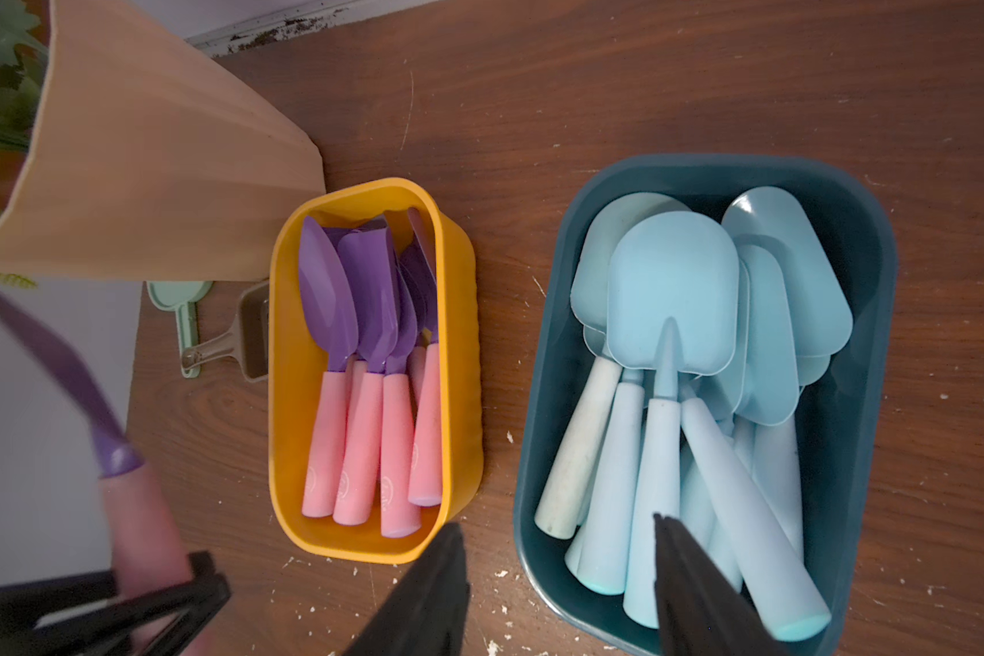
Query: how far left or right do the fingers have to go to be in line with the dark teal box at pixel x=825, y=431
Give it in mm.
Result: Around 148mm to the right.
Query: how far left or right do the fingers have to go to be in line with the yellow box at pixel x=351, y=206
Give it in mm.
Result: Around 155mm to the left.
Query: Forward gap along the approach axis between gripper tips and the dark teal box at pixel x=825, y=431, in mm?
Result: Close to 99mm.
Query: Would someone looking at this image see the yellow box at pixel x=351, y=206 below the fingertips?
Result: No.
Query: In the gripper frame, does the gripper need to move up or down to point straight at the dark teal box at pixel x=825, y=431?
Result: Go down.
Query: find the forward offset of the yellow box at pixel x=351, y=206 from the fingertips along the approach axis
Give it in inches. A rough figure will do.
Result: Around 10in forward.
